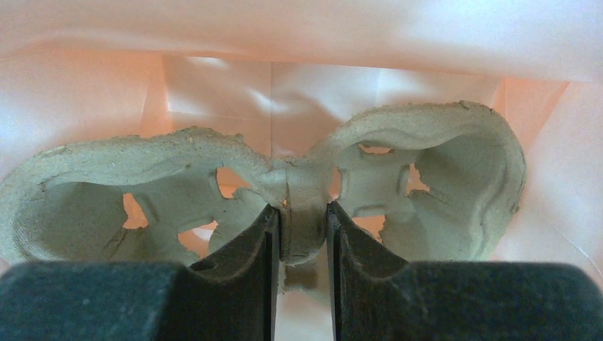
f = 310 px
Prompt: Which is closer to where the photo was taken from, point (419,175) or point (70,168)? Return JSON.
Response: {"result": "point (70,168)"}

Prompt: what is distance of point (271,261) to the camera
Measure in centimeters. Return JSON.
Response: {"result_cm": 9.8}

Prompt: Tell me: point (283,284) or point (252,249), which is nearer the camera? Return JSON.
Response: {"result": "point (252,249)"}

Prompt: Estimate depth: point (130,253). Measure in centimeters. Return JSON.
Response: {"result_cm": 16.1}

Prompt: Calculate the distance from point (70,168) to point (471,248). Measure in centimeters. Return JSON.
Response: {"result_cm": 18.2}

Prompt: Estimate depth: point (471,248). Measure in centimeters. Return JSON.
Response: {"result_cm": 15.2}

